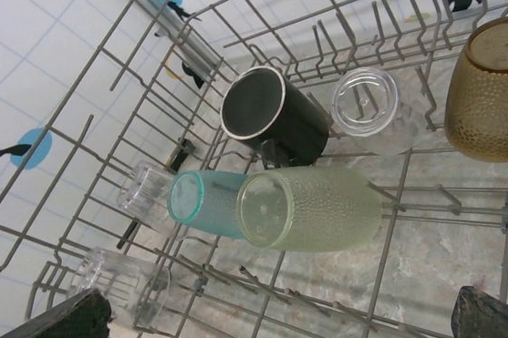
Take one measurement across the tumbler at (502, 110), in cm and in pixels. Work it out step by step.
Actual span ≈ 9.6 cm
Edges: (502, 18), (502, 162)
Span in the image = 162 − 18 = 144 px
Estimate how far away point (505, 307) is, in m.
0.077
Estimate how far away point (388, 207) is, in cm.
34.1
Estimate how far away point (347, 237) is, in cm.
29.6
